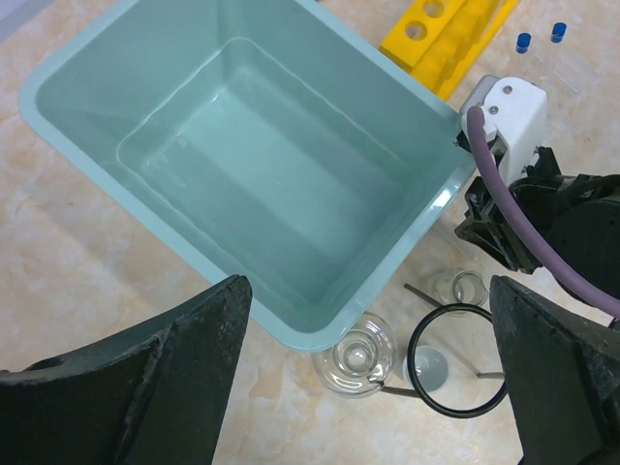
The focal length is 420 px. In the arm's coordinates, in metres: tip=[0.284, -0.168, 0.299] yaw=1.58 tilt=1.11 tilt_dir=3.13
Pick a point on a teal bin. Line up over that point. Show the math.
Teal bin: at (251, 130)
Spot straight below the gripper: (358, 309)
Gap right in the image ~ -0.114 m
Gap up in the image ~ 0.196 m
Image right, in the arm's axes = (cos(yaw), sin(yaw)) = (cos(1.58), sin(1.58)) = (-0.009, 1.000)
Image up, in the arm's axes = (-sin(yaw), cos(yaw)) = (-1.000, -0.009)
Move = gap right * image right + gap up * image up = -0.114 * (-0.009, 1.000) + 0.196 * (-1.000, -0.009) = (-0.195, -0.116) m
New position = tip + move = (0.284, -0.168) + (-0.195, -0.116) = (0.089, -0.284) m
Length of the move = sqrt((-0.195)**2 + (-0.116)**2) = 0.227 m
Lined up already (within 0.02 m)? 0.227 >= 0.02, so no
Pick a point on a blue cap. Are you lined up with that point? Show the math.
Blue cap: at (559, 28)
Spot straight below the gripper: (358, 309)
Gap right in the image ~ 0.204 m
Gap up in the image ~ 0.286 m
Image right, in the arm's axes = (cos(yaw), sin(yaw)) = (cos(1.58), sin(1.58)) = (-0.009, 1.000)
Image up, in the arm's axes = (-sin(yaw), cos(yaw)) = (-1.000, -0.009)
Move = gap right * image right + gap up * image up = 0.204 * (-0.009, 1.000) + 0.286 * (-1.000, -0.009) = (-0.288, 0.201) m
New position = tip + move = (0.284, -0.168) + (-0.288, 0.201) = (-0.004, 0.033) m
Length of the move = sqrt((-0.288)**2 + 0.201**2) = 0.351 m
Lined up (within 0.02 m)? 0.351 >= 0.02, so no
